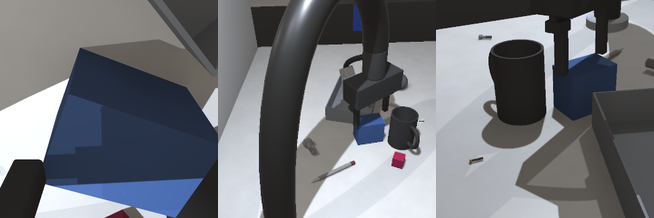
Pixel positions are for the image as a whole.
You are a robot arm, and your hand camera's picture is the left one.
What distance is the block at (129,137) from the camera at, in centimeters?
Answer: 11.6 centimeters
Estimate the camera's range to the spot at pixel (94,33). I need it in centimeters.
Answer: 15.8 centimeters
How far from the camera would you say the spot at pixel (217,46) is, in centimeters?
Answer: 13.1 centimeters
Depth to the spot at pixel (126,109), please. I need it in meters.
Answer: 0.113 meters
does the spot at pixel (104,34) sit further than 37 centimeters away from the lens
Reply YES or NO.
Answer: NO
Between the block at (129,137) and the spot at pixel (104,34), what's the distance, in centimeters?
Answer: 7.0 centimeters
